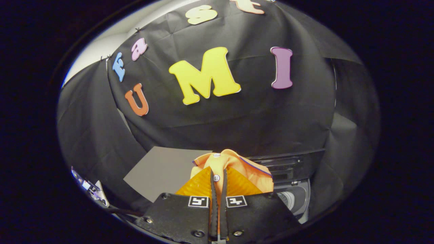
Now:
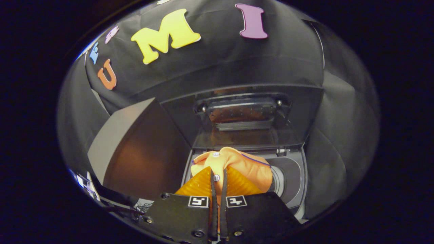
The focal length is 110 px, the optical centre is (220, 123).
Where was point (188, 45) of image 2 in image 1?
[228, 95]
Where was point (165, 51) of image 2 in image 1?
[207, 96]
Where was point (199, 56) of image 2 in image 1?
[237, 105]
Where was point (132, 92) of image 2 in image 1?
[164, 124]
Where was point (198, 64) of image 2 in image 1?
[234, 113]
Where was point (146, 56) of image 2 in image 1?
[187, 97]
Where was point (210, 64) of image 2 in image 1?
[244, 113]
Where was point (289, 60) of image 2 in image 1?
[306, 108]
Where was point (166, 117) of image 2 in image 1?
hidden
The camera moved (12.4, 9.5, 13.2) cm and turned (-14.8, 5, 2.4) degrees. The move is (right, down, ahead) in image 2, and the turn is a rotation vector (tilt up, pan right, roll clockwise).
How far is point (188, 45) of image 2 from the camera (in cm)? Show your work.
Same point in image 1: (228, 95)
Lens distortion: too large to triangulate
Depth ≈ 34.3 cm
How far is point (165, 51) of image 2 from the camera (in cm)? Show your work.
Same point in image 1: (207, 96)
Lens distortion: too large to triangulate
Depth ≈ 34.8 cm
